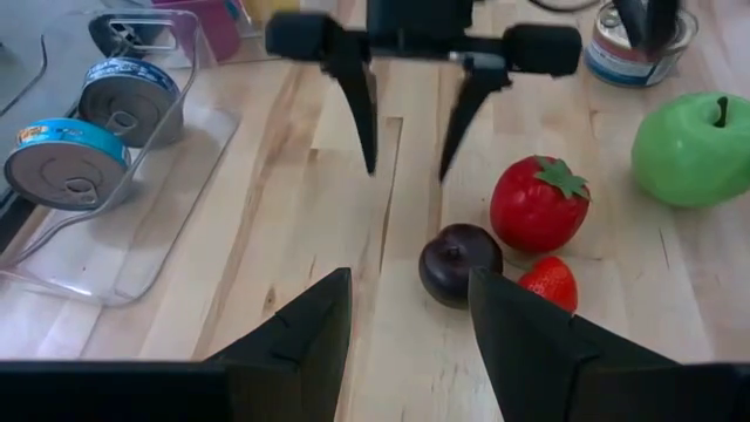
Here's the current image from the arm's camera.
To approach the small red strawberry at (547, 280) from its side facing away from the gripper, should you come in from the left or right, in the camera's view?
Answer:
right
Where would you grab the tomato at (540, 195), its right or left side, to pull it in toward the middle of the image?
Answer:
left
